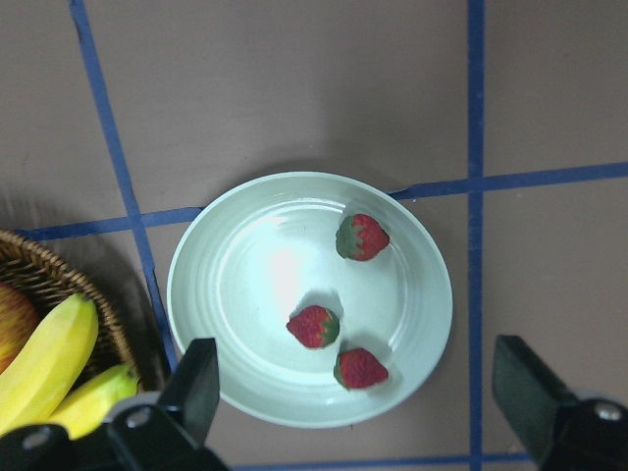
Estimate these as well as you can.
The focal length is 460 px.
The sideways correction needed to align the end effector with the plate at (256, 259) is 6 centimeters to the left.
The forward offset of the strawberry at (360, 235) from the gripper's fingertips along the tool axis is 13 centimeters.
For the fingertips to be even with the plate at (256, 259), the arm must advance 17 centimeters.
